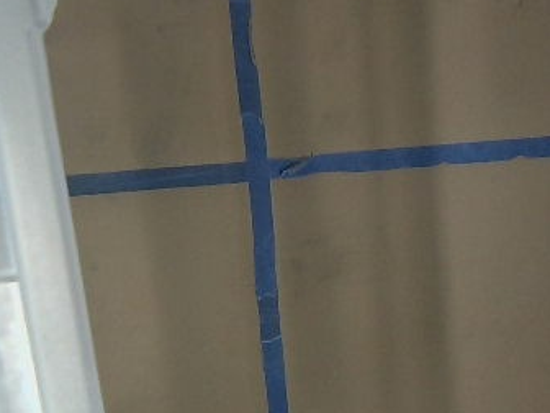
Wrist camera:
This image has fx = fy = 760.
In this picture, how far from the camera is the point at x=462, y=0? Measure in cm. 33.6
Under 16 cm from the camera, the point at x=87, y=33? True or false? false
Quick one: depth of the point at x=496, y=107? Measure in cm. 34.7
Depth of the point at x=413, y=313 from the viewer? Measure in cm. 37.2
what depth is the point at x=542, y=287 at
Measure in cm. 36.8
